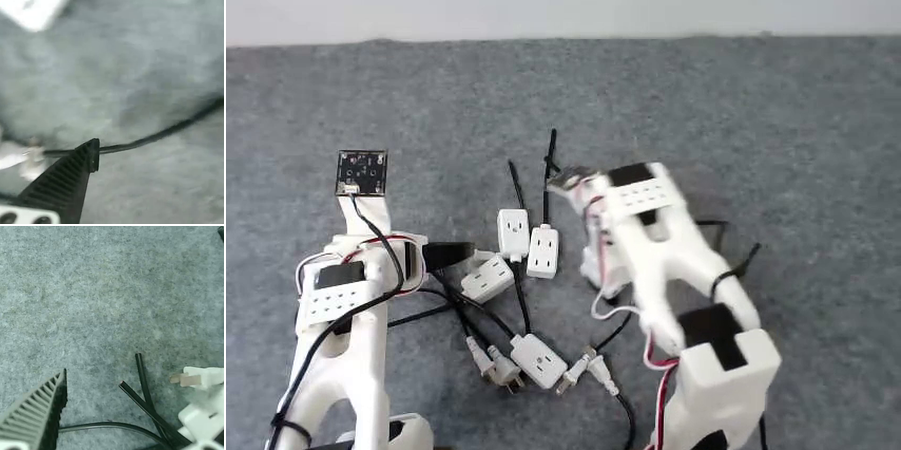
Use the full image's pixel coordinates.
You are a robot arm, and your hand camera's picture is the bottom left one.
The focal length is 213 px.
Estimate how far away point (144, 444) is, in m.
0.15
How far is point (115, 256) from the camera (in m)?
0.17
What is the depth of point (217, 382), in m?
0.14
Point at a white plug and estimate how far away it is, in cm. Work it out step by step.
Location: (209, 375)
Edge pixels: (203, 368), (203, 390)
Span in the image = 390 - 368 = 22 px
True span ~ 1.4 cm
Depth = focal length * true span / span in the image = 213 * 1.4 / 22 = 13.6 cm
